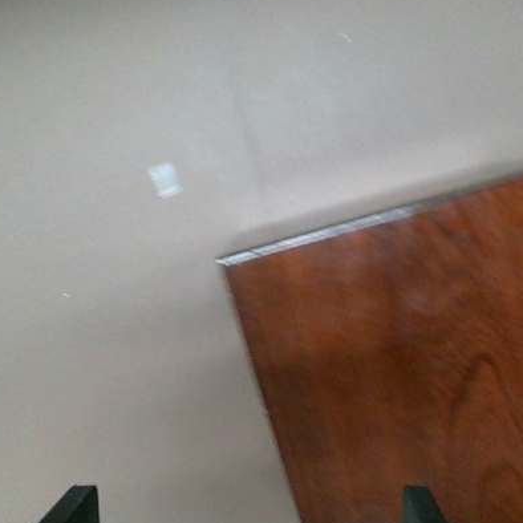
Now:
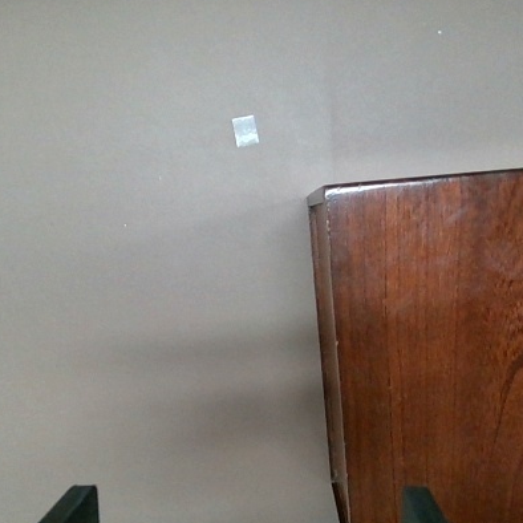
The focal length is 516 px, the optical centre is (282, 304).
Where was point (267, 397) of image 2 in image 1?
[242, 435]
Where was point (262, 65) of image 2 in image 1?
[167, 108]
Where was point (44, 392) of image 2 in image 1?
[25, 467]
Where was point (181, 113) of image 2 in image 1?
[96, 173]
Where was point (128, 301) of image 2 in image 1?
[86, 368]
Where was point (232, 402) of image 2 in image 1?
[209, 446]
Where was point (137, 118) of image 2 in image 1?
[54, 187]
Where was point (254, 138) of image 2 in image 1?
[175, 184]
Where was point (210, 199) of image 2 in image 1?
[144, 253]
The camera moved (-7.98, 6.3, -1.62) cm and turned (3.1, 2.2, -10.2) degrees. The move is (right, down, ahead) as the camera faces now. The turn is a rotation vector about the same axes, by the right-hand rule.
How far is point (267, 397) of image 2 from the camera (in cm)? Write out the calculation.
Match in image 1: (242, 435)
Lens distortion: small
Without the rotation = (242, 435) rotated by (-3.1, -2.2, 10.2) degrees = (196, 455)
Shift in x = 196 - 267 = -71 px
Pixels from centre = 196 - 282 = -86 px
Depth = (focal length * move right - pixels from centre * move ahead) / shift = (516 * (-7.98) - (-86) * (-1.62)) / (-71) = (-4117.68 - 139.32) / (-71) = -4257 / (-71) = 60.0 cm
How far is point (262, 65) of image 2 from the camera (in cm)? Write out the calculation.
Match in image 1: (167, 108)
Lens distortion: small
Without the rotation = (167, 108) rotated by (-3.1, -2.2, 10.2) degrees = (182, 119)
Shift in x = 182 - 262 = -80 px
Pixels from centre = 182 - 282 = -100 px
Depth = (focal length * move right - pixels from centre * move ahead) / shift = (516 * (-7.98) - (-100) * (-1.62)) / (-80) = (-4117.68 - 162) / (-80) = -4279.68 / (-80) = 53.5 cm
